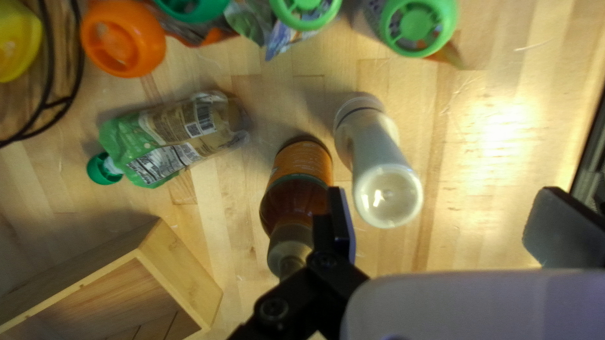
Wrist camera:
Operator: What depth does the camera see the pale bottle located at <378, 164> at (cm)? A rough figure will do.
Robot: That's 18 centimetres.
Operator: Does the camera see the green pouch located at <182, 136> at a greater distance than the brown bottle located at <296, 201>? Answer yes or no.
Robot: Yes.
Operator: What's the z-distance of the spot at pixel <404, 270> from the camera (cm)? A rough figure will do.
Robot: Somewhere near 39 centimetres.
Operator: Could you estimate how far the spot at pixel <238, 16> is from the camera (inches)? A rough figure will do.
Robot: Roughly 6 inches from the viewpoint.
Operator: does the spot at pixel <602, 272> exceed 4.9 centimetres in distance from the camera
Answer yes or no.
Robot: Yes.
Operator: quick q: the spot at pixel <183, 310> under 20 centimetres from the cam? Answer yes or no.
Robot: No.
